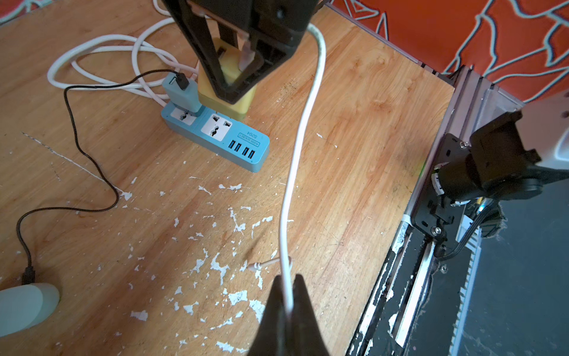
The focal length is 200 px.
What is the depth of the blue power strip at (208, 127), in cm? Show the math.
True size ≈ 16.2 cm
Edge pixels: (166, 106), (266, 157)
Apparent size = √((266 - 166)² + (157 - 106)²) = 112 px
Depth = focal length × true size / apparent size = 200 × 16.2 / 112 = 28.9 cm
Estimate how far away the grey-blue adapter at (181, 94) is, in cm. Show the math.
True size ≈ 4.1 cm
Edge pixels: (175, 104), (191, 79)
Apparent size = √((191 - 175)² + (104 - 79)²) = 30 px
Depth = focal length × true size / apparent size = 200 × 4.1 / 30 = 27.3 cm
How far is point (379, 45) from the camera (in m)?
0.450
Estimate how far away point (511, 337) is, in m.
0.280
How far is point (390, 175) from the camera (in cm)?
34.2
